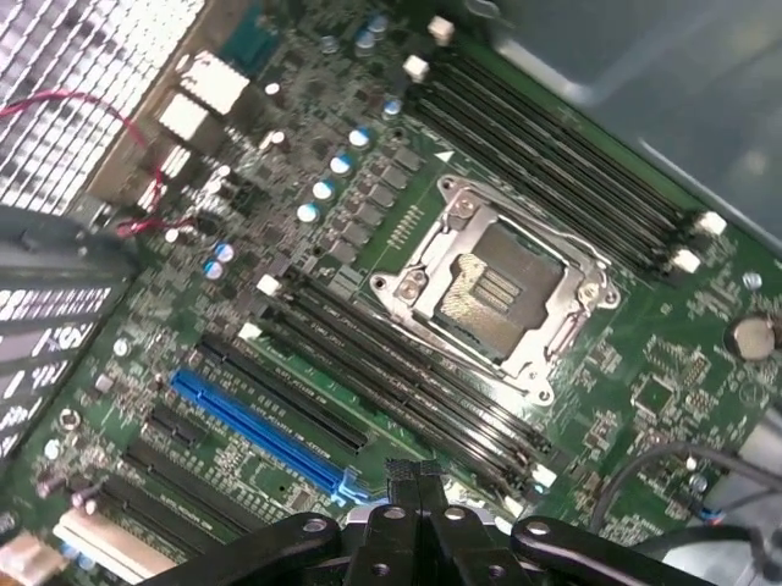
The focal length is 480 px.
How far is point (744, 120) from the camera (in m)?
0.175
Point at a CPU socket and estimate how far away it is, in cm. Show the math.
Position in the image: (497, 289)
Opposite edges: (455, 358), (536, 217)
Apparent size = √((536 - 455)² + (358 - 217)²) = 163 px
Real size ≈ 7.6 cm
Depth = focal length × real size / apparent size = 480 × 7.6 / 163 = 22.4 cm
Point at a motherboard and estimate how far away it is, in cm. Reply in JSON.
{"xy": [424, 267], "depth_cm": 22.2}
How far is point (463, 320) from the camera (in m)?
0.225
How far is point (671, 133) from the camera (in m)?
0.206
